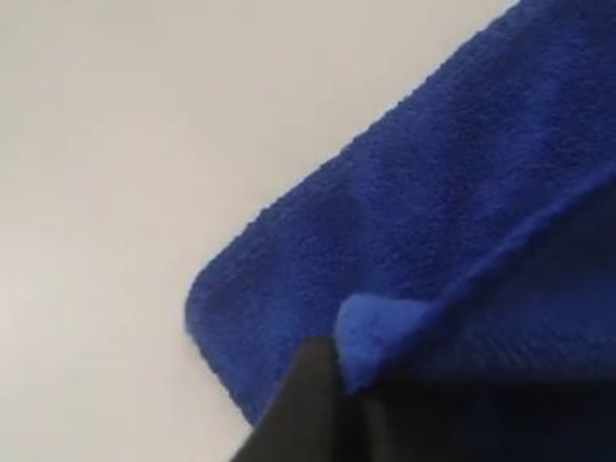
Q: What's farther from the viewpoint: the spot at [248, 425] or the spot at [299, 430]?
A: spot at [248, 425]
Q: how far between the spot at [299, 430] and the spot at [262, 363]
Report lengths in millimetres.
A: 95
Q: Is it more than 110 millimetres from the camera to the spot at [229, 114]? (Y/N)
A: Y
Q: Pick the nearer of the spot at [521, 123] and the spot at [3, 249].
A: spot at [521, 123]
Q: Give the depth of the spot at [262, 363] relative to the camera. Report lengths in millimetres.
A: 183
Q: Estimate the real-world distance between the spot at [229, 114] and the spot at [248, 425]. Report lengths in millimetres.
A: 78
Q: Measure the straight-line distance from the spot at [3, 249] to the spot at [315, 140]. Report lengths in millimetres.
A: 92
Q: For this image, is the spot at [315, 140] less than 100 millimetres away from the camera? (Y/N)
A: N
